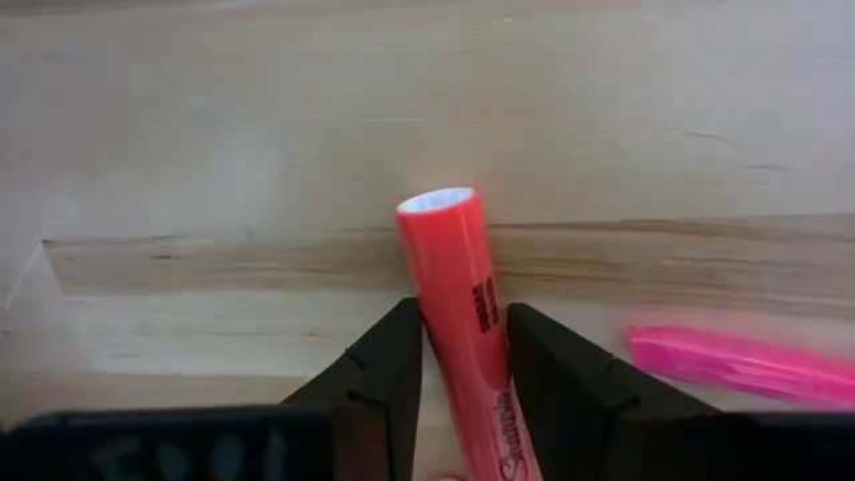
From this vantage point, how far off is the red marker @ (454,286)? Answer in a sentence.
I'd estimate 9.2 centimetres.

how do i move the hand so it points straight at the pink marker @ (748,364), left/right and up/down
Answer in a sentence.
Correction is 6.0 centimetres to the right and 0.1 centimetres down.

Which way, and how far, should the hand shift sideways to be centered on the red marker @ (454,286)? Tell me briefly.
0.5 centimetres to the left, approximately.

